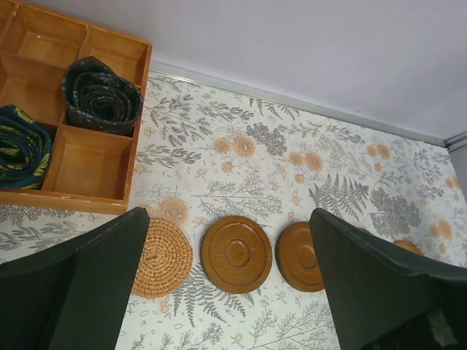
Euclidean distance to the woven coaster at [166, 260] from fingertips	247 millimetres
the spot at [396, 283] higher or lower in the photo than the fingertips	lower
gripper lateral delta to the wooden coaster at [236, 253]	right 5 millimetres
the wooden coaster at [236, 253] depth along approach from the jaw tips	97 millimetres
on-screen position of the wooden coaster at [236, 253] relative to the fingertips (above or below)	below
